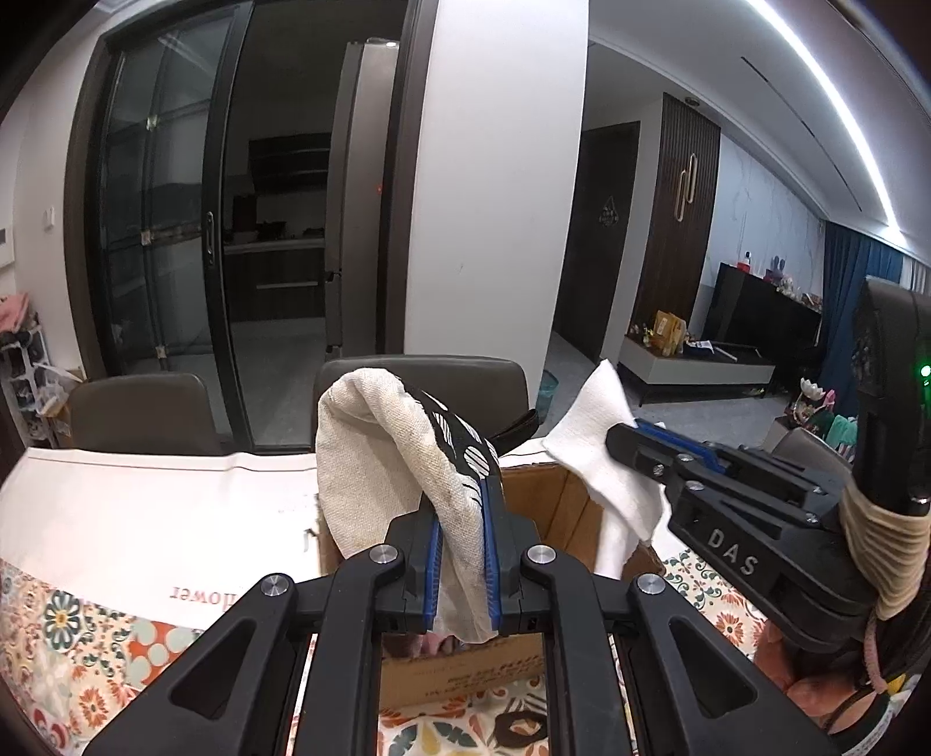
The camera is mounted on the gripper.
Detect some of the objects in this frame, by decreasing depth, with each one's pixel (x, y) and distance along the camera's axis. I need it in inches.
brown cardboard box: [670, 330]; 85.1 in
teal trash bin: [548, 384]; 74.3 in
gray refrigerator: [355, 170]; 44.7 in
dark gray chair: [490, 393]; 24.3 in
brown cardboard box: [566, 519]; 13.4 in

